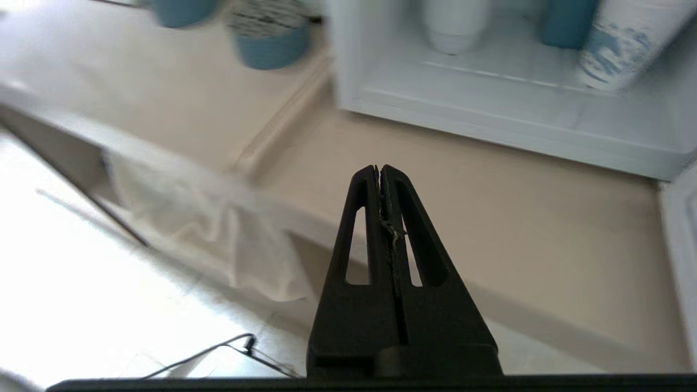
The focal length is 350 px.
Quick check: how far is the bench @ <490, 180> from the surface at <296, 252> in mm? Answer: 327
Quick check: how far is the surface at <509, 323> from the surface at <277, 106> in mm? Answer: 352
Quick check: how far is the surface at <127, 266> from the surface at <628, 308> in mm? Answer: 1543
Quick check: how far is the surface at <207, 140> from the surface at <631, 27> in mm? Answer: 458
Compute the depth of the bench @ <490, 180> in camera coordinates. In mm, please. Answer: 376
